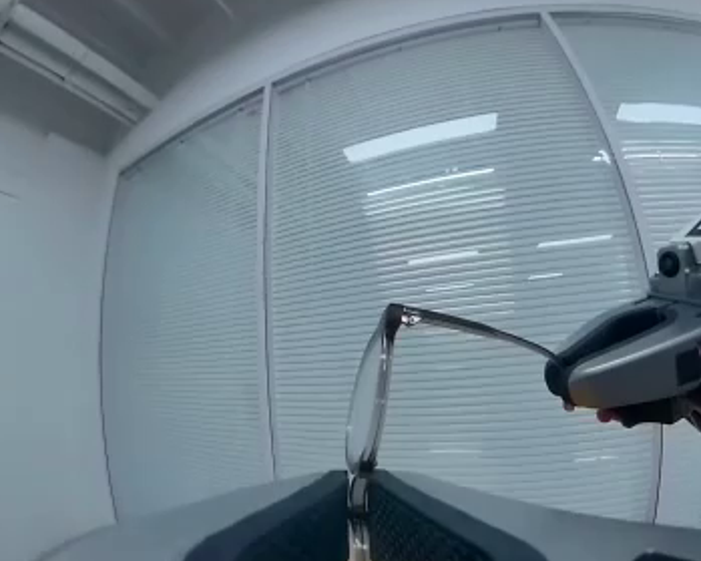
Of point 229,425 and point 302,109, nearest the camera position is point 229,425.
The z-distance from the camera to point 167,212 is 1264 millimetres.
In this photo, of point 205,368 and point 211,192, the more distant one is point 211,192.
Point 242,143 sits 1174 millimetres from the camera.
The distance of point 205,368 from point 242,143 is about 895 millimetres.
